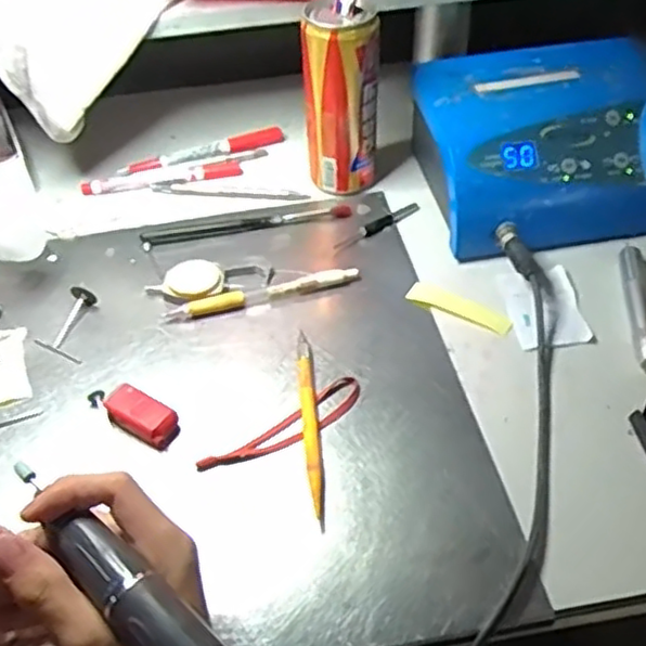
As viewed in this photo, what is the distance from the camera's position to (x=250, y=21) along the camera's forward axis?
541 mm

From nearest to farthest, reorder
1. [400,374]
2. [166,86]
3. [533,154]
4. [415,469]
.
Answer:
[415,469] < [400,374] < [533,154] < [166,86]

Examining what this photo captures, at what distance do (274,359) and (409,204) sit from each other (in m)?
0.192

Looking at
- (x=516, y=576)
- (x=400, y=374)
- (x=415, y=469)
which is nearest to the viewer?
(x=516, y=576)

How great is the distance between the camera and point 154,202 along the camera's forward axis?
23.49 inches

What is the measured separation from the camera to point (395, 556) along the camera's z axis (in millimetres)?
390

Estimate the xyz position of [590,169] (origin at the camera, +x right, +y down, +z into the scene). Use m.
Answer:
(0.192, -0.110, 0.535)

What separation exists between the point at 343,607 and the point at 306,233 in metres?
0.292

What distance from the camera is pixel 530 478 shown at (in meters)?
0.420

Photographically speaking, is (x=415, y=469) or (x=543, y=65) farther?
(x=543, y=65)

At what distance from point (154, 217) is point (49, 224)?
0.079 m

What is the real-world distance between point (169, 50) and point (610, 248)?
1.201 ft

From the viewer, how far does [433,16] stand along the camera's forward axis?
0.628m

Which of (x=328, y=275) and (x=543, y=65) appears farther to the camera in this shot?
(x=543, y=65)

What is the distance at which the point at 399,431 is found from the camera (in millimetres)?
444

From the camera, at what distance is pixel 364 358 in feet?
1.590

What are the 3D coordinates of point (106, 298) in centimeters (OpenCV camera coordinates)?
(-15.3, -1.7, 51.9)

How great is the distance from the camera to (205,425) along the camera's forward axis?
1.459ft

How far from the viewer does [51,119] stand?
527 mm

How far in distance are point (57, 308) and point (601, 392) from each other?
1.193 feet

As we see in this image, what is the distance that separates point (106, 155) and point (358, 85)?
0.241 meters

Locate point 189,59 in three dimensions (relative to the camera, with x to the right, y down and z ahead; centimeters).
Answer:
(-11.0, -21.7, 60.8)

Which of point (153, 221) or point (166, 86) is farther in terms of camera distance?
point (166, 86)
